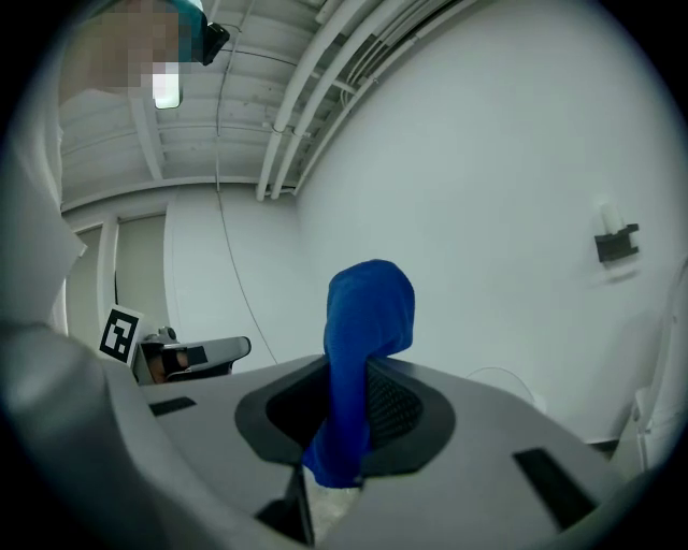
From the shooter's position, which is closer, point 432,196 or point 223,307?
point 432,196

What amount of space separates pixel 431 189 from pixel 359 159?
61.1 cm

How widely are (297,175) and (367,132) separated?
46.42 inches

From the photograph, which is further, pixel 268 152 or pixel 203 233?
pixel 203 233

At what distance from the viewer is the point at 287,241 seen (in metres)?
1.789

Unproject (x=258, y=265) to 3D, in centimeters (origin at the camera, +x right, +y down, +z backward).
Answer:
(-92.9, -10.3, -155.7)

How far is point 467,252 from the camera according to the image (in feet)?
2.074

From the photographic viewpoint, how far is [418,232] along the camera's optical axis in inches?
31.74

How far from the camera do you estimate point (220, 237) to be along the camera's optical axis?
4.575 ft

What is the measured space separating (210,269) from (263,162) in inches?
44.11

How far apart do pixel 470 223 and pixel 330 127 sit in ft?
4.309

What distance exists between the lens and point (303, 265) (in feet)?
5.998

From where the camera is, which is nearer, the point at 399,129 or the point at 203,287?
the point at 399,129

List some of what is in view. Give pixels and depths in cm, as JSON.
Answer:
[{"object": "cloth", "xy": [367, 322], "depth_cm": 10.6}]

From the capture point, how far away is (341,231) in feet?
4.298

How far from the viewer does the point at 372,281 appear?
0.117m

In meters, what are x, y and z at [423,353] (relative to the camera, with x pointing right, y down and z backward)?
(0.448, 0.468, -0.863)

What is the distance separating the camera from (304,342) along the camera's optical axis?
64.28 inches
